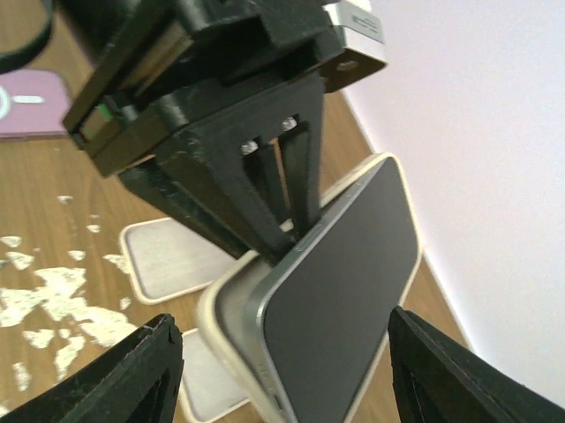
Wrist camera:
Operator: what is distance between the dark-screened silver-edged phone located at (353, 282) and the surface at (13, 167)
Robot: 30.4 centimetres
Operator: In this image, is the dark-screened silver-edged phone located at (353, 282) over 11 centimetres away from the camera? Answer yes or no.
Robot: Yes
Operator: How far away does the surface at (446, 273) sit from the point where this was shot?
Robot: 55.6 centimetres
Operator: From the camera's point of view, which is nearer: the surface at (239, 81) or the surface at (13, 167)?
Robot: The surface at (239, 81)
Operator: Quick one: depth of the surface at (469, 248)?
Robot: 52.1 centimetres
